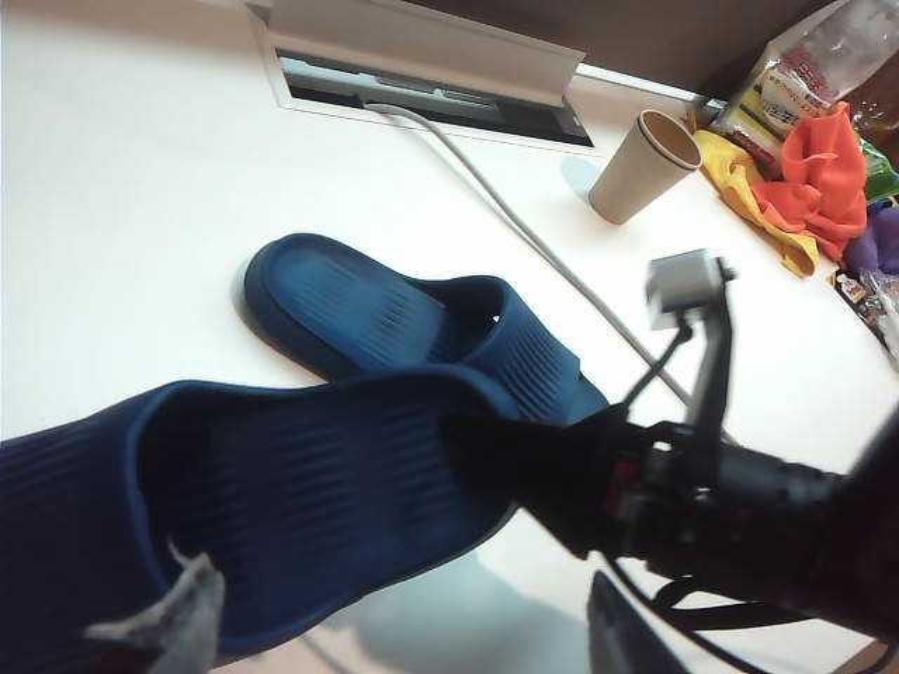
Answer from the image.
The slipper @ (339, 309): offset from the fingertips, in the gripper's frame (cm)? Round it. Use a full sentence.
The fingertips will meet the slipper @ (339, 309) after a gripper-frame move of 7 cm to the left, 11 cm down and 31 cm forward.

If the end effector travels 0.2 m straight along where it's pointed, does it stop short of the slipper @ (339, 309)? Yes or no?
Yes

